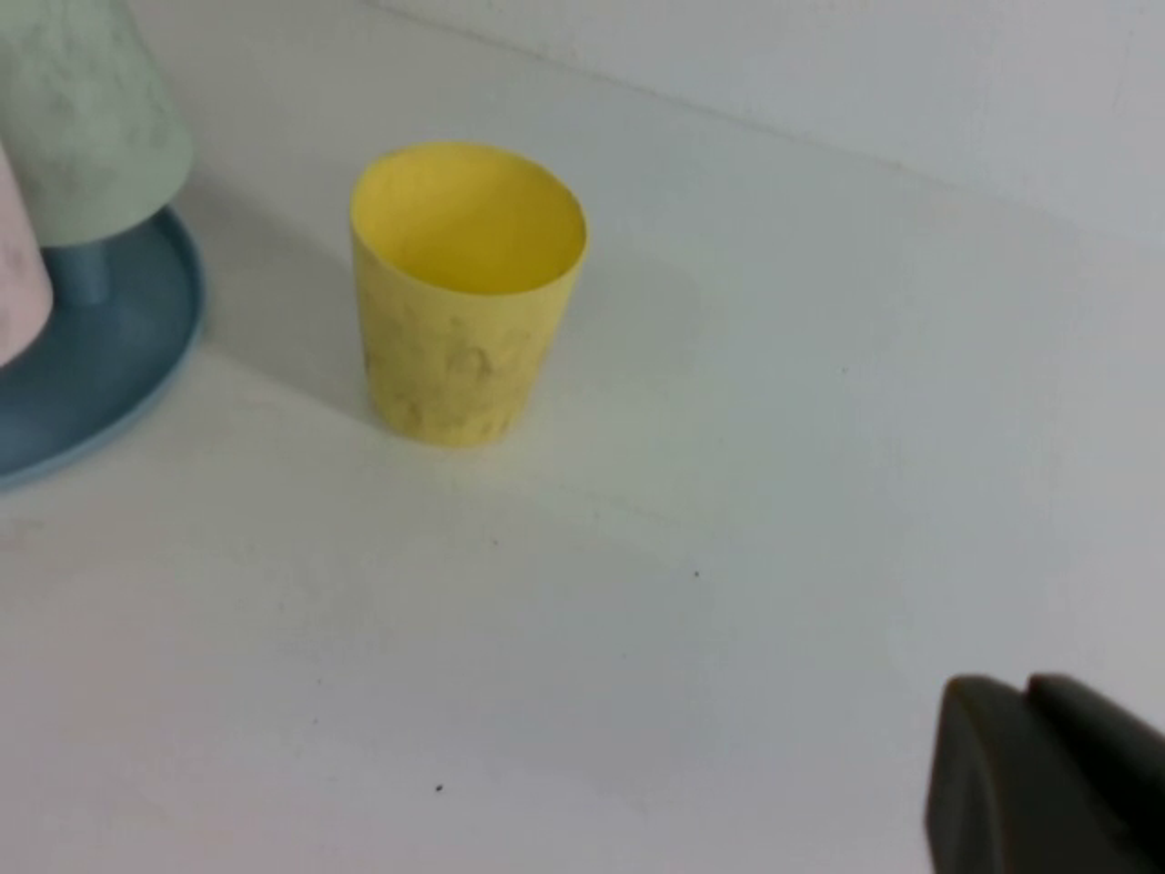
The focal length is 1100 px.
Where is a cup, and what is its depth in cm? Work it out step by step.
Pixel: (466, 232)
Edge pixels: (469, 142), (469, 445)
Size in pixels = 445 − 142 = 303 px
True size ≈ 10.3 cm
Distance from the camera = focal length × true size / size in pixels = 1100 × 10.3 / 303 = 37.4 cm
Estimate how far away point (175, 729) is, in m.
0.314
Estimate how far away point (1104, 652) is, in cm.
39.5
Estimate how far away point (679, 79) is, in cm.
56.4
